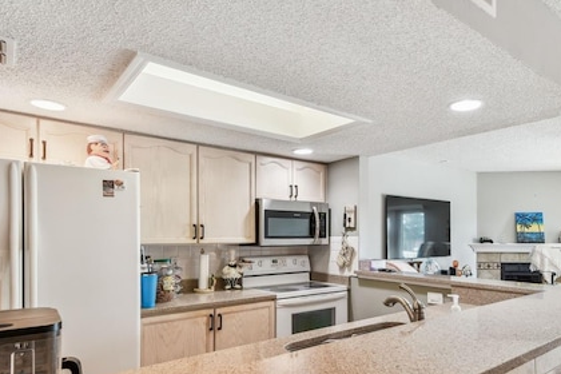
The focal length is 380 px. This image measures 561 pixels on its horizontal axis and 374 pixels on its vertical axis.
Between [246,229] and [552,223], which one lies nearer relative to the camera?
[246,229]

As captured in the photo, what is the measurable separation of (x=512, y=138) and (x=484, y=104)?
6.64 feet

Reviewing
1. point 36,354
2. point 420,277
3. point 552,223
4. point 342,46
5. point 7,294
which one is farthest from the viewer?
point 552,223

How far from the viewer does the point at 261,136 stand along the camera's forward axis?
9.24ft

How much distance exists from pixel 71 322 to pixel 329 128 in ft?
6.11

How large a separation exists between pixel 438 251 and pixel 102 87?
4.14 meters

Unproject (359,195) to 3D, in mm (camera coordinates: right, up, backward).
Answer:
(757, -88, -3509)

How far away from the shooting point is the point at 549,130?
325cm

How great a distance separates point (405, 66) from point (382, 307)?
223cm

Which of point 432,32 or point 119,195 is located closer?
point 432,32

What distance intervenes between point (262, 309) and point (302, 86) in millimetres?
1790

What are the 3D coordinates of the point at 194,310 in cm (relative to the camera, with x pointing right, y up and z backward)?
(-58, -86, -264)

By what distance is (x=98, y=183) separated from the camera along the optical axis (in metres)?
2.12

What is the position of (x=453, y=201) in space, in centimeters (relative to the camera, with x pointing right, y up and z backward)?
(243, -20, -510)

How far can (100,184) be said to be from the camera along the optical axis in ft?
6.97

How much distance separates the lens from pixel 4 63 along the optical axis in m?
1.76

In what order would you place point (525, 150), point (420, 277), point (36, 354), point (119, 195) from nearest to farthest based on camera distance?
1. point (36, 354)
2. point (119, 195)
3. point (420, 277)
4. point (525, 150)

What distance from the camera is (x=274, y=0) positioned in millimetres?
1187

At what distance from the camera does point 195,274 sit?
3.24 meters

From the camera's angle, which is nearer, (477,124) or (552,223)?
(477,124)

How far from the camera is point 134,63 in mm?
1663

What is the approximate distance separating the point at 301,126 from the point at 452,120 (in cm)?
110

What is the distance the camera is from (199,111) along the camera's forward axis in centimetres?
255
